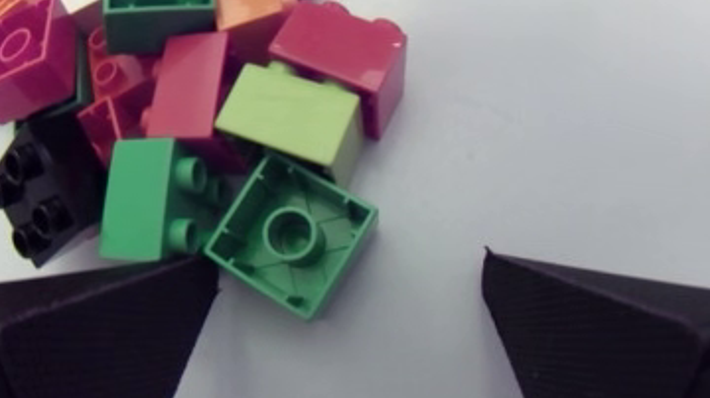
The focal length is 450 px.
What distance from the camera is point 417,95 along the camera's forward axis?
5.40 inches

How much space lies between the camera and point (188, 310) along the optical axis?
0.304 ft

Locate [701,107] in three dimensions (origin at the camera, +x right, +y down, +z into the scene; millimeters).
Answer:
(131, -30, 129)

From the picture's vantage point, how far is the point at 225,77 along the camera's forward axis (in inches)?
4.45

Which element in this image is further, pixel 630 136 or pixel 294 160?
pixel 630 136

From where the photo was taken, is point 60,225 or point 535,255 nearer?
point 60,225

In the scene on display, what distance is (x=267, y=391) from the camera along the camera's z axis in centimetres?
11.8

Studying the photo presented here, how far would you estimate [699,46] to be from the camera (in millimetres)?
135

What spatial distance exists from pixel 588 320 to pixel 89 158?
120mm

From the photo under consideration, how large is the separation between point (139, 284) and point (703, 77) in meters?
0.194

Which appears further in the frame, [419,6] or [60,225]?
[419,6]

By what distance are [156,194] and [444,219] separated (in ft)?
0.257

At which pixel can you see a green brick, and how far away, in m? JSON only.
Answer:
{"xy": [290, 231], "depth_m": 0.105}

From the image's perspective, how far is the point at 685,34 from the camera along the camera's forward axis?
0.450ft

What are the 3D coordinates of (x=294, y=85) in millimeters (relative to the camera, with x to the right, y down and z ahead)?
(-15, -27, 104)

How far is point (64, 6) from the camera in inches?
4.50

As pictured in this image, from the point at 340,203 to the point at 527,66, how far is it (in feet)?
0.273

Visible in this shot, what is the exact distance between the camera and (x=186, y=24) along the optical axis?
0.109 metres
